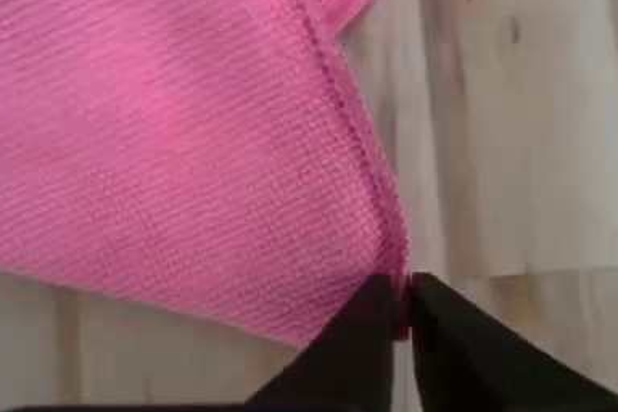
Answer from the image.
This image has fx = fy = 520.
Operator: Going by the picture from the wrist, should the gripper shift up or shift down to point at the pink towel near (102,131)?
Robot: Up, in the camera frame.
